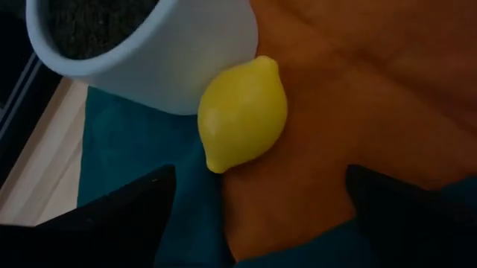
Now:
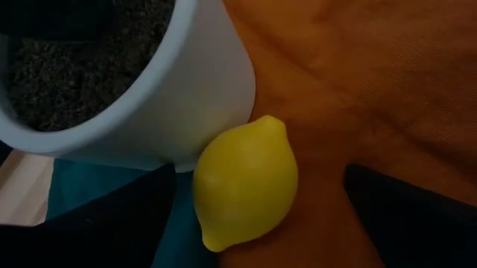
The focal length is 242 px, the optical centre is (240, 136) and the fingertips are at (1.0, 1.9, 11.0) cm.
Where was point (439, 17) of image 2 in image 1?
out of view
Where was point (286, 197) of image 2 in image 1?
[277, 123]
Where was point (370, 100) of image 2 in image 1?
[357, 42]
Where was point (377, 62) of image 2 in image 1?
[365, 7]
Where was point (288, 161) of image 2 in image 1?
[279, 95]
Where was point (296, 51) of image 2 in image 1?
[294, 3]
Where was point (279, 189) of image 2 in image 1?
[271, 115]
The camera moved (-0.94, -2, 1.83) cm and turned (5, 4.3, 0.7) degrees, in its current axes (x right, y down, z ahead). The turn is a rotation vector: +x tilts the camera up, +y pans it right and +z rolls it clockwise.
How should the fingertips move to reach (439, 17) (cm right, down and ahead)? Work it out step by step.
In image 1: out of view, so can't triangulate
Depth by eye ≈ 9.8 cm
Right of the camera = (x − centre x) × depth / focal length = (439 − 240) × 9.8 / 242 = 8.1 cm
Down from the camera = (y − centre y) × depth / focal length = (17 − 136) × 9.8 / 242 = -4.8 cm
Offset = (right, down, depth) − fingertips = (8.1, -4.8, 9.8) − (1.0, 1.9, 11.0) = (7.1, -6.7, -1.2) cm
Between the fingers? no
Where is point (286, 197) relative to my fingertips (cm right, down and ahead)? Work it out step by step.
In image 1: (277, 123)
Lens distortion: small
Without the rotation = (277, 123) rotated by (-5, -4.3, -0.7) degrees = (259, 144)
Shift in y = 144 − 197 = -53 px
Pixels from centre = 144 − 136 = 8 px
Depth = (focal length × move down − pixels from centre × move ahead) / shift = (242 × (-2) − 8 × 1.83) / (-53) = (-484 − 14.64) / (-53) = -498.64 / (-53) = 9.4 cm
Right of the camera = (x − centre x) × depth / focal length = (286 − 240) × 9.4 / 242 = 1.8 cm
Down from the camera = (y − centre y) × depth / focal length = (197 − 136) × 9.4 / 242 = 2.4 cm
Offset = (right, down, depth) − fingertips = (1.8, 2.4, 9.4) − (1.0, 1.9, 11.0) = (0.8, 0.5, -1.6) cm
Between the fingers? yes
